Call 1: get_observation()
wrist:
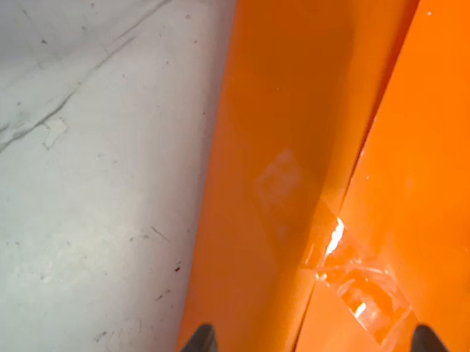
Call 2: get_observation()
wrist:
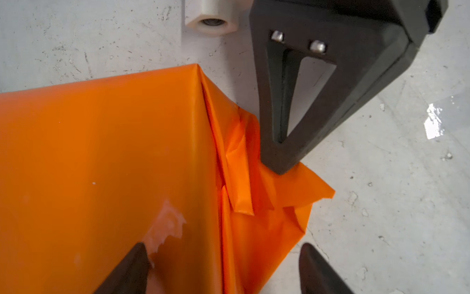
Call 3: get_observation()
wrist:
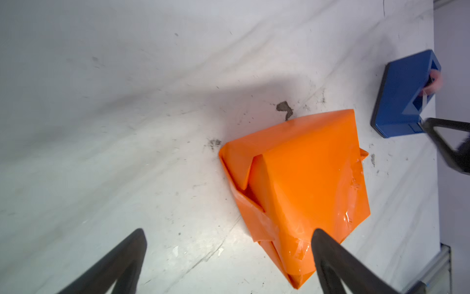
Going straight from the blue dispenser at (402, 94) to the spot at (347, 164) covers 10.7 inches.
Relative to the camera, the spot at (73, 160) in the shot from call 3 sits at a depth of 5.8 inches.
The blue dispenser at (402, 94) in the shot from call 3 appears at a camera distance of 12.9 inches.
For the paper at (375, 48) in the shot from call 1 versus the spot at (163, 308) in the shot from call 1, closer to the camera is the paper at (375, 48) in the shot from call 1.
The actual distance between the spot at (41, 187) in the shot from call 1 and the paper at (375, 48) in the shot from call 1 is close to 5.1 inches.
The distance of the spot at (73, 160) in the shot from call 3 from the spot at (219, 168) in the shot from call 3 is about 5.6 inches.
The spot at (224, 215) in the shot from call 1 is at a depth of 6.2 inches.
